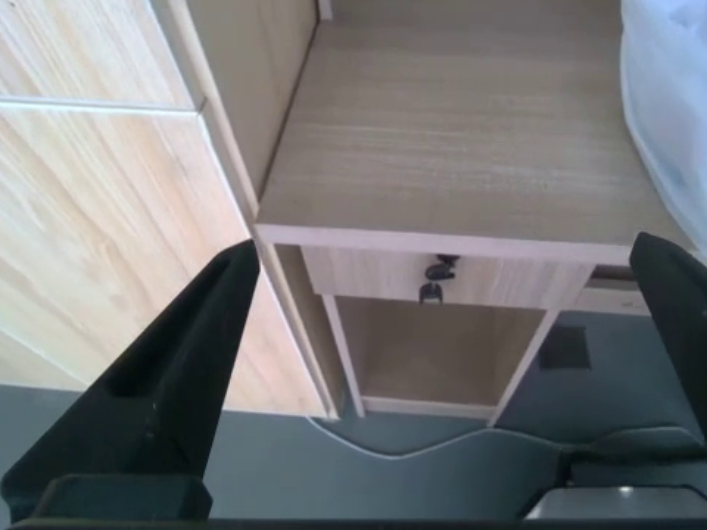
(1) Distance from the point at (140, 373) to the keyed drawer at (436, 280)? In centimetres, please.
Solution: 40.0 centimetres
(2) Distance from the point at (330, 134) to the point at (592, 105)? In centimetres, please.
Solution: 28.3 centimetres
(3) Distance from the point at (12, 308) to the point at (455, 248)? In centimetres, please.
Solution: 61.8 centimetres
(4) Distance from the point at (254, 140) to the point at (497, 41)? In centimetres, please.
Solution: 33.8 centimetres
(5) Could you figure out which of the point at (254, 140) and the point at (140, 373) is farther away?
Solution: the point at (254, 140)
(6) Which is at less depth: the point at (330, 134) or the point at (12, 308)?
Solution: the point at (330, 134)
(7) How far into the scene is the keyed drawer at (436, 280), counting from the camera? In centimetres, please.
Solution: 47.5 centimetres
